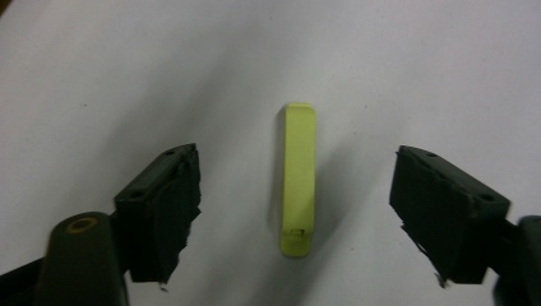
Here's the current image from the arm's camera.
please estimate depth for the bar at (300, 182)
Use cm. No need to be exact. Approximately 12 cm
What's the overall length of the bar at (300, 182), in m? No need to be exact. Approximately 0.07 m
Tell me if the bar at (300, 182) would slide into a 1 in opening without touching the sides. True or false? True
